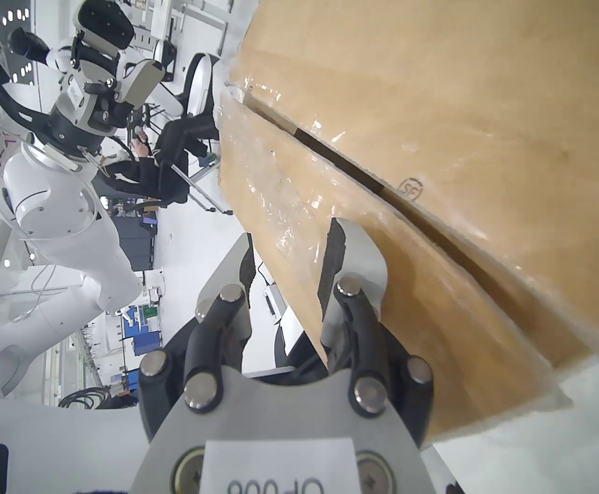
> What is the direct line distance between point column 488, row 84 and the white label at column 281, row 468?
121 mm
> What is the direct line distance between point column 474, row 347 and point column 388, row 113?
100 mm
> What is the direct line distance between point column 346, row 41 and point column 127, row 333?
6660 mm
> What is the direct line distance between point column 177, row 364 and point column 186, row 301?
4124 mm
